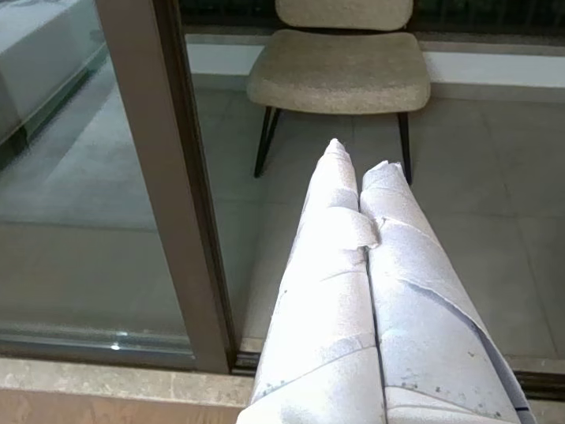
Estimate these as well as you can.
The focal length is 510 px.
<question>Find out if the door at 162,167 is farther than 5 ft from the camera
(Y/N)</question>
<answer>N</answer>
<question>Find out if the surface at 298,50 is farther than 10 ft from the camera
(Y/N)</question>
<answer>N</answer>
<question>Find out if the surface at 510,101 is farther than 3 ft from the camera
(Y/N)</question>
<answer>Y</answer>
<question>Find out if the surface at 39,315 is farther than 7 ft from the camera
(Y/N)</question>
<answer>N</answer>
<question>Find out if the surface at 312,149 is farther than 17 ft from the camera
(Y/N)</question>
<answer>N</answer>
